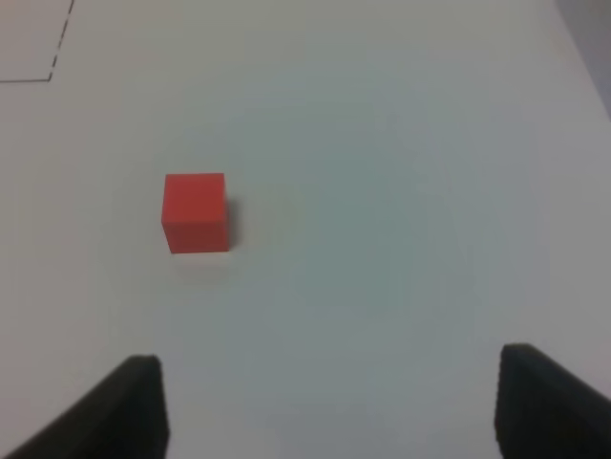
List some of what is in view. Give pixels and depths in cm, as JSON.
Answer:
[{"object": "red cube", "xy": [197, 212], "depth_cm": 38.1}]

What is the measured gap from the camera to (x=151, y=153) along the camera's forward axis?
463mm

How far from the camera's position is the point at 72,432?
3.44 inches

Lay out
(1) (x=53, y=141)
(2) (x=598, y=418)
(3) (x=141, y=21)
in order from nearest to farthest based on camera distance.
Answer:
1. (2) (x=598, y=418)
2. (1) (x=53, y=141)
3. (3) (x=141, y=21)

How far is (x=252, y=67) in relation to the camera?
526 millimetres

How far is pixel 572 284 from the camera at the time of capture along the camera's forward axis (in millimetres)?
391

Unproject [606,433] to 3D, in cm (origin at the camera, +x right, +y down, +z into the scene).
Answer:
(4.3, 2.9, 8.3)

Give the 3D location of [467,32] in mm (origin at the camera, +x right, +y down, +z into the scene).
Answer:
(157, -192, 556)

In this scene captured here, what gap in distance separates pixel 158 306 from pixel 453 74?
1.085 ft

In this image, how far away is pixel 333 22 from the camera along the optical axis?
56.7 centimetres

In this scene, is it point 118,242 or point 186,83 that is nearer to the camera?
point 118,242

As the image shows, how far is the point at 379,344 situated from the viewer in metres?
0.365

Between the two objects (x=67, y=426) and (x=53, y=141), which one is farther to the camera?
(x=53, y=141)

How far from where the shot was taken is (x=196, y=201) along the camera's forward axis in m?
0.387

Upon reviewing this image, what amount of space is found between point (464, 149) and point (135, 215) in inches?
10.35

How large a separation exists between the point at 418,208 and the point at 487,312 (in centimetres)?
9.3

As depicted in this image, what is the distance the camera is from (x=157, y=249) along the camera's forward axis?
1.340 ft

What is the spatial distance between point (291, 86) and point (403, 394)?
0.289 m
